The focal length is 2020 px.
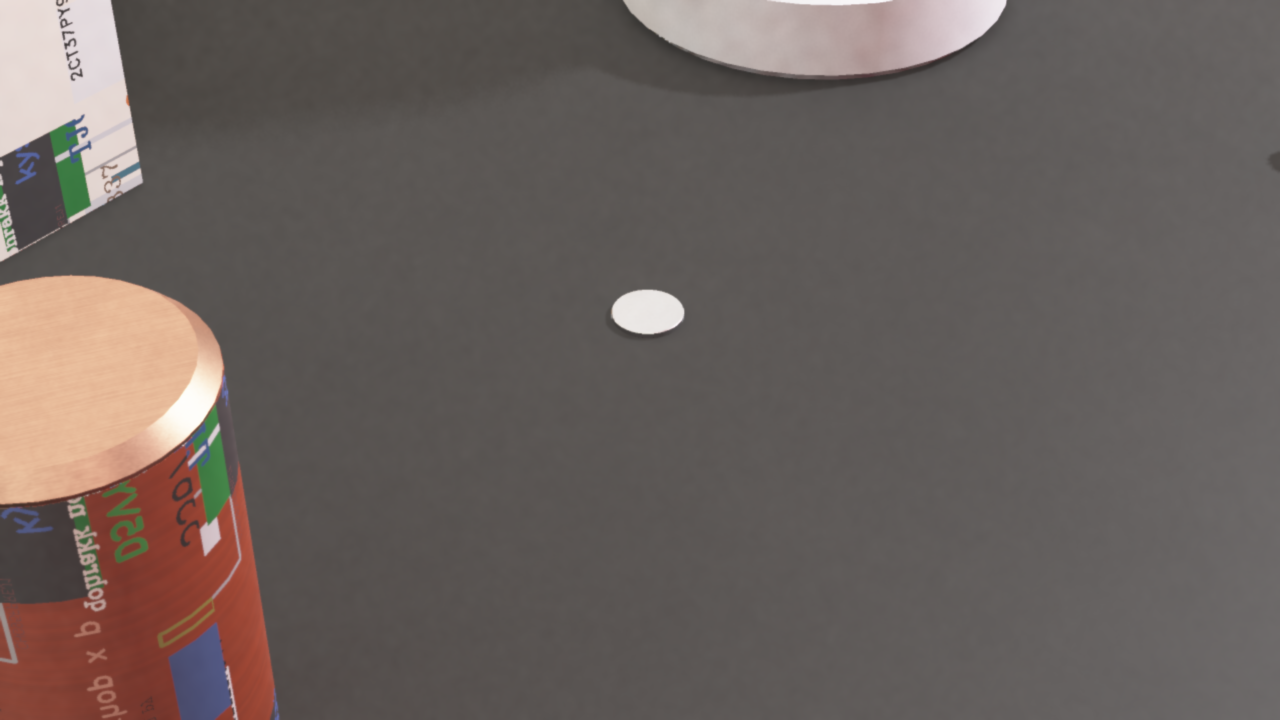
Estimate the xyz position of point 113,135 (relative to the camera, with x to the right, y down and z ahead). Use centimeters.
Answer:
(-16.3, -6.9, 62.5)

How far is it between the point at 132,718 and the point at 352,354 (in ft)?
0.654

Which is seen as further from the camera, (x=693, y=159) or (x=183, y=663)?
(x=693, y=159)

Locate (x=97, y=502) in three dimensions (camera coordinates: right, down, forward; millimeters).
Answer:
(-96, 25, 355)

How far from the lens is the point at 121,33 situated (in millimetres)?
720

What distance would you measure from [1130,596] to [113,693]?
0.250m

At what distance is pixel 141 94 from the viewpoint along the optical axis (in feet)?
2.253

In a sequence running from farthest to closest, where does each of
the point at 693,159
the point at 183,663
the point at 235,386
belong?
the point at 693,159, the point at 235,386, the point at 183,663

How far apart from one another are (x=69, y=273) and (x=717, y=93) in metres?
0.224

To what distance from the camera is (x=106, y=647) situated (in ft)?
1.232

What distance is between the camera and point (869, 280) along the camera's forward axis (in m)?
0.604

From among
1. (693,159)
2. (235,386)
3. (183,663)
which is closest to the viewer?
(183,663)

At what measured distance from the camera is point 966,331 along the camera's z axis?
58.4cm

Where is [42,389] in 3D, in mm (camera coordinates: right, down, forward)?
(-109, 5, 369)

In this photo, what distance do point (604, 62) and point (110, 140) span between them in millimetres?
175

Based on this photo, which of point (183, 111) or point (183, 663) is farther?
point (183, 111)

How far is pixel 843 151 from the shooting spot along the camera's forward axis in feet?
2.165

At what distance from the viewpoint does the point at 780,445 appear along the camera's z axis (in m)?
0.544

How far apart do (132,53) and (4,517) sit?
387 mm

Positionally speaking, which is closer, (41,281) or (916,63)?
(41,281)

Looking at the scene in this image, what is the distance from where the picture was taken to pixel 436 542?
0.514m

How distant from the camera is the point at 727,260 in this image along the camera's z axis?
612 millimetres

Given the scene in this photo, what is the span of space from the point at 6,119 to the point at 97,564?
264 mm
